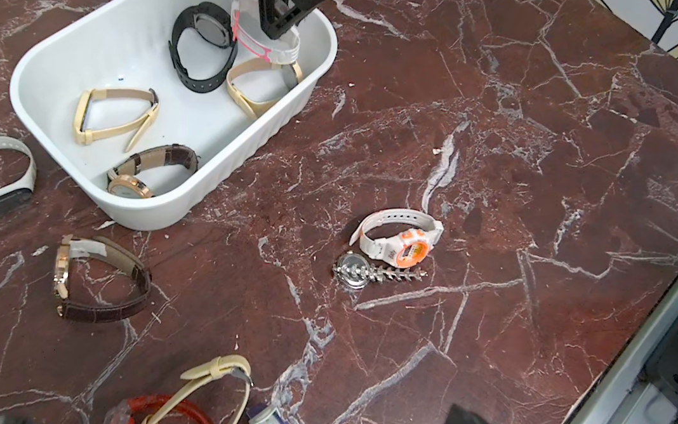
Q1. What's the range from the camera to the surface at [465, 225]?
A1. 0.40 m

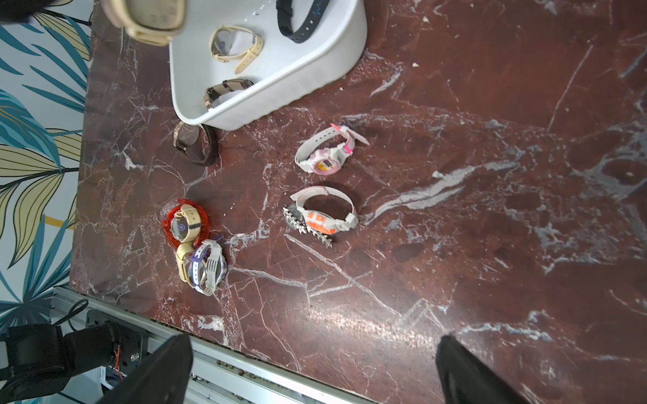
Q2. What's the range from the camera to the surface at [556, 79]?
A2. 0.20 m

